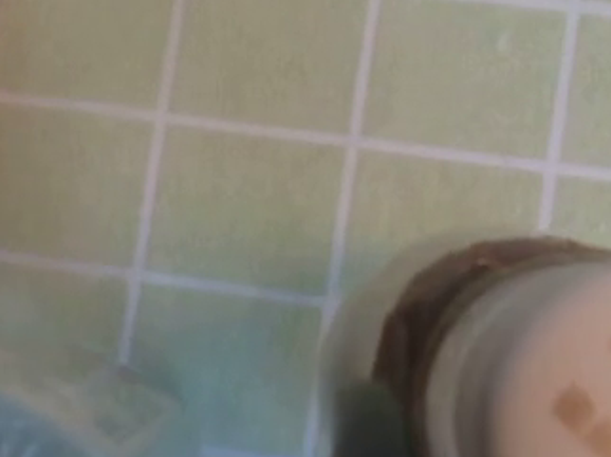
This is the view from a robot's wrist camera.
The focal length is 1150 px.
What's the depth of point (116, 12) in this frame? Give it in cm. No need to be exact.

Its depth is about 29 cm.

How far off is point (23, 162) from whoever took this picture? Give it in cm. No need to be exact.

About 29 cm from the camera.

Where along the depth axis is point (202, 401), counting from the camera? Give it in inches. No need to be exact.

Somewhere near 11 in.

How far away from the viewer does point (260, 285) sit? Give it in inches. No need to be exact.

It's roughly 11 in from the lens.

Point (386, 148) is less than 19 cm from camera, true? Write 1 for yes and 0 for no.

0

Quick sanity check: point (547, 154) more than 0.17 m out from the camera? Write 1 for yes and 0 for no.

1

